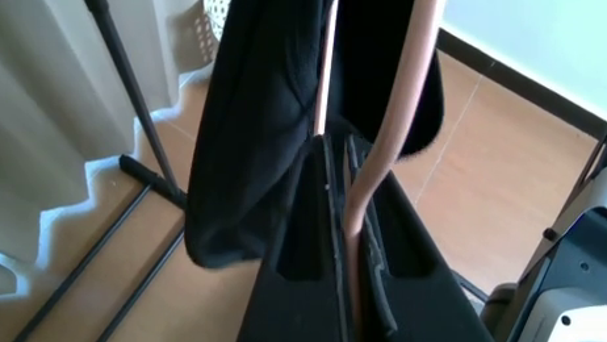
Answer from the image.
Compute the depth of the spot at pixel <435, 175> in camera coordinates. No need to be exact. Spell it out.
one thousand three hundred fifty-two millimetres

Which of these two is further from the camera: the spot at pixel <22, 246>, the spot at pixel <178, 144>?
the spot at pixel <178, 144>

What is the distance between the camera and the spot at pixel <578, 230>? No need to be exact. Spell it out.
three hundred seventy millimetres

What's the camera depth reading for the spot at pixel <245, 280>? No need to be exact. Spell it out.
one thousand one hundred fifty-three millimetres

